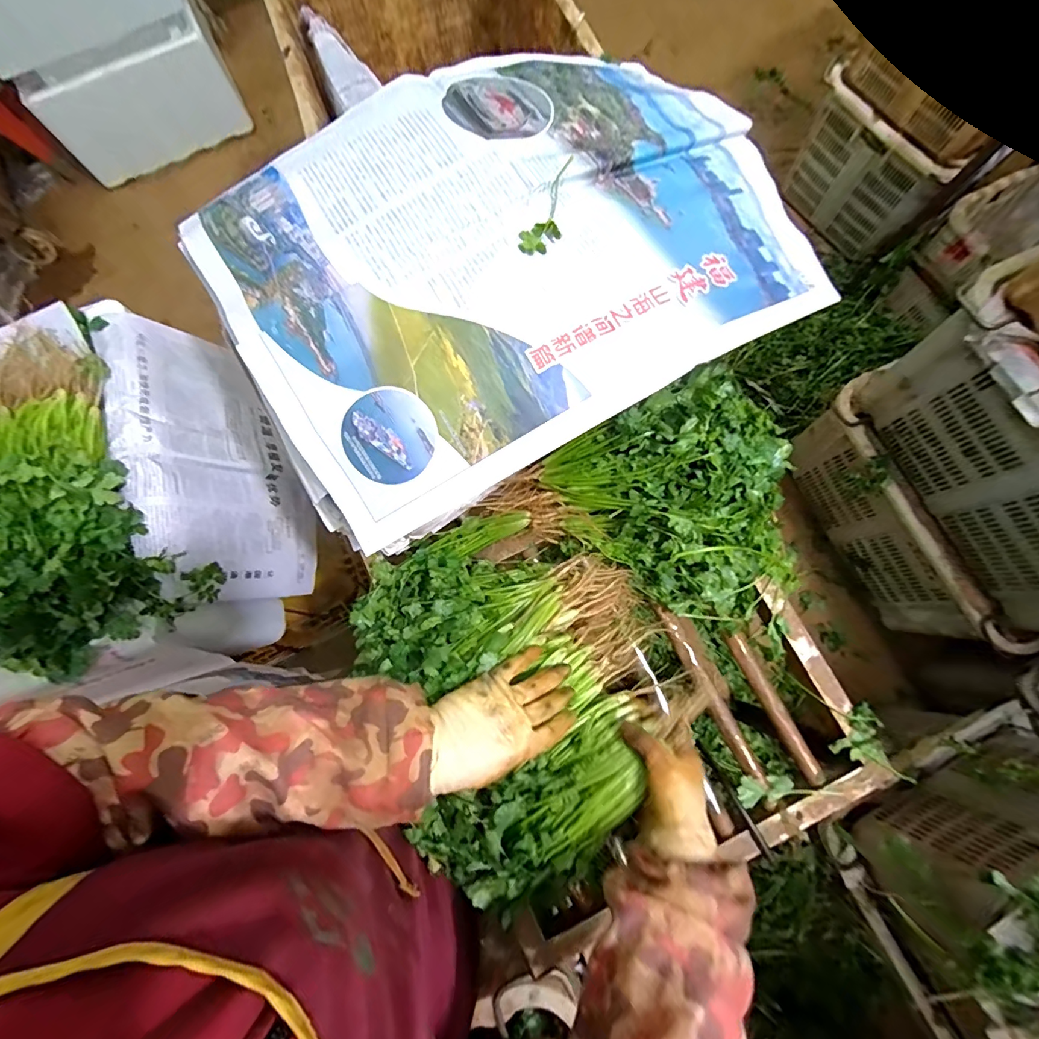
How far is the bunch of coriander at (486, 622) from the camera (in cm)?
48.3
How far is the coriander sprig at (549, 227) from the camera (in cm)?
37.7
